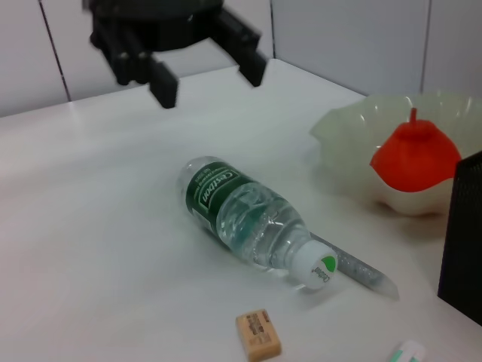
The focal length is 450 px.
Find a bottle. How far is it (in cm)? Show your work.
Location: (251, 219)
Opposite edges: (235, 253), (277, 195)
Size in the image = √((277 - 235)² + (253 - 195)²) = 72 px
True size ≈ 5.9 cm
Depth = focal length · true size / size in the image = 450 · 5.9 / 72 = 36.9 cm
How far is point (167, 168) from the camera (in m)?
0.545
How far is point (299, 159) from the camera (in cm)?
53.6
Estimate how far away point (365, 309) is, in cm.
32.7
